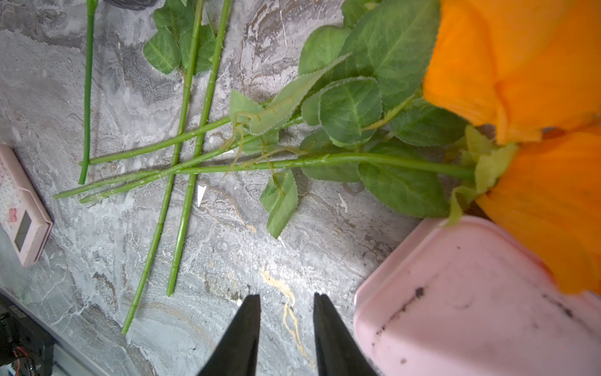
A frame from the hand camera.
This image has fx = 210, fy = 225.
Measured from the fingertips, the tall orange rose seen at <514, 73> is 4 in away.
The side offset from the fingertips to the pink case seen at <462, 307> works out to 3 in to the right.
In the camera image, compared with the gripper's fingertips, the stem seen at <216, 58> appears higher.
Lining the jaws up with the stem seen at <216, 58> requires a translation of 2 in to the left and 4 in up.
